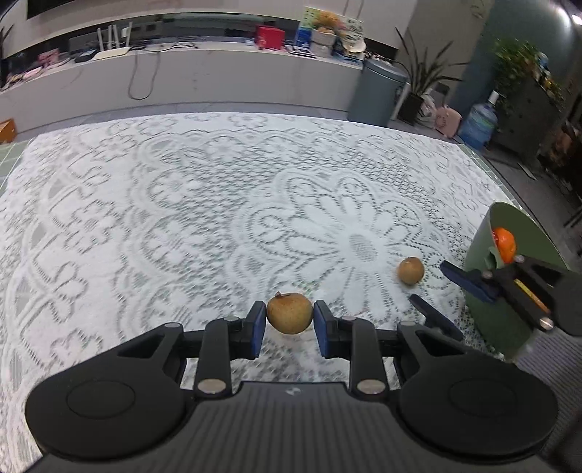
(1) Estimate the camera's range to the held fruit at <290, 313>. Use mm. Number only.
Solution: 142
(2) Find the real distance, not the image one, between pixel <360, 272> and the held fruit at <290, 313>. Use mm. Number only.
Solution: 120
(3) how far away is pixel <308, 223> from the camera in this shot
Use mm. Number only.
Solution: 268
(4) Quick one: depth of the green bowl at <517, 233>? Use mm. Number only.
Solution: 271
